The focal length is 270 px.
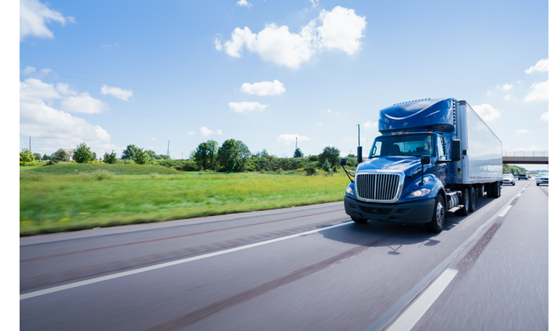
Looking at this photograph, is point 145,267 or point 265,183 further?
point 265,183

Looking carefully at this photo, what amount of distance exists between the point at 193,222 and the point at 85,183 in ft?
54.2

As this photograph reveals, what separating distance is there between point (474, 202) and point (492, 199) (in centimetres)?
709

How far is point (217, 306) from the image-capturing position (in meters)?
2.92

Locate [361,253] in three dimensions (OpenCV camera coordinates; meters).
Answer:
(1.52, 1.59, 4.90)

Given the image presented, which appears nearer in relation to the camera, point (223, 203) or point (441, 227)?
point (441, 227)

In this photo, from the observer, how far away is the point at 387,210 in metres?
6.30

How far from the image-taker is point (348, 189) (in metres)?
7.38

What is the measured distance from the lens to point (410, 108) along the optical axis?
876cm

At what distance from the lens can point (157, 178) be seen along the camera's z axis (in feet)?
118

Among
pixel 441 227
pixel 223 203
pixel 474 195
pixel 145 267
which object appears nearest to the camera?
pixel 145 267

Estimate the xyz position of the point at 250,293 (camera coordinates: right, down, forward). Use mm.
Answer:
(-311, 1518, 3222)

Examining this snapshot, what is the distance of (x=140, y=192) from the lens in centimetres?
1493

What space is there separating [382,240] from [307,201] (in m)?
8.23

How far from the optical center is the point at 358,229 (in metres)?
6.93

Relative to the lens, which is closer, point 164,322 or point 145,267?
point 164,322

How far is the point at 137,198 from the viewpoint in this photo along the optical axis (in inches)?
513

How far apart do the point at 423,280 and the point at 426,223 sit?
3387mm

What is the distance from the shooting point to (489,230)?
6888mm

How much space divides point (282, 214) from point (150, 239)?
4774mm

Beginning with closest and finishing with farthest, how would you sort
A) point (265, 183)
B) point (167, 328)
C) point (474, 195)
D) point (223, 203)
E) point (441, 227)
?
1. point (167, 328)
2. point (441, 227)
3. point (474, 195)
4. point (223, 203)
5. point (265, 183)

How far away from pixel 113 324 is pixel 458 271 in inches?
174

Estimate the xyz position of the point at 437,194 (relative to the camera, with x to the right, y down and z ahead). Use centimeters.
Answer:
(391, 71, 657)
